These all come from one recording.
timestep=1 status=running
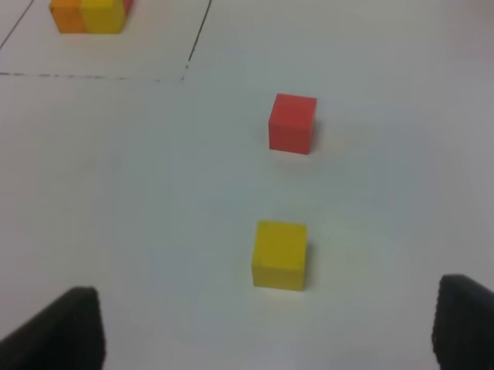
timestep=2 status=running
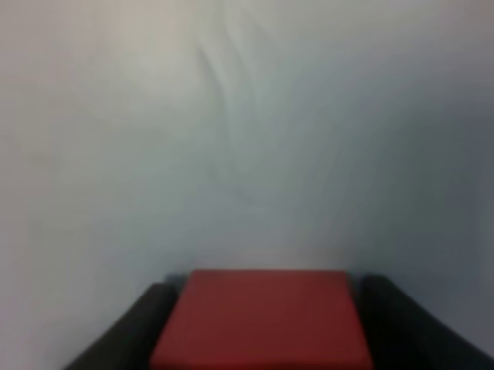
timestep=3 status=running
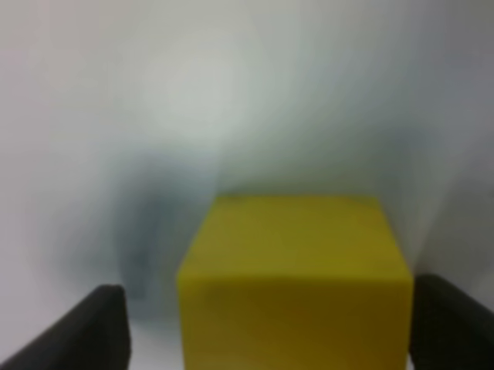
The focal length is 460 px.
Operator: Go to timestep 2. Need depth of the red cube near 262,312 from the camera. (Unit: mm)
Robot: 105
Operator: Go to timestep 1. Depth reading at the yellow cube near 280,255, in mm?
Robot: 344
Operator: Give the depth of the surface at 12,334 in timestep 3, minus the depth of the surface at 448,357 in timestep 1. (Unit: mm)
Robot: 28
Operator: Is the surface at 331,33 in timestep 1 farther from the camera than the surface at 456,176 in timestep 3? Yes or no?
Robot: Yes.
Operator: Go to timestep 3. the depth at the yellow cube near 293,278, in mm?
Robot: 86
